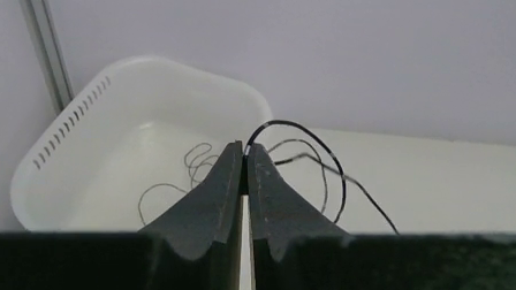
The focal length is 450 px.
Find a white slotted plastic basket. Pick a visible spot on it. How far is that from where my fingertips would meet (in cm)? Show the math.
Where the fingertips would meet: pixel (230, 149), depth ≈ 14.9 cm
White slotted plastic basket: pixel (121, 138), depth ≈ 80.9 cm
Forward = object depth − fingertip depth = 80.9 − 14.9 = 66.0 cm
Right of the fingertips ≈ -20.0 cm
Down from the fingertips ≈ 5.4 cm
Total distance = √(forward² + right² + down²) = √(66.0² + (-20.0)² + 5.4²) = 69.2 cm
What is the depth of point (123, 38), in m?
0.744
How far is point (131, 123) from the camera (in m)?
0.823
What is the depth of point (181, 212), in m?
0.088
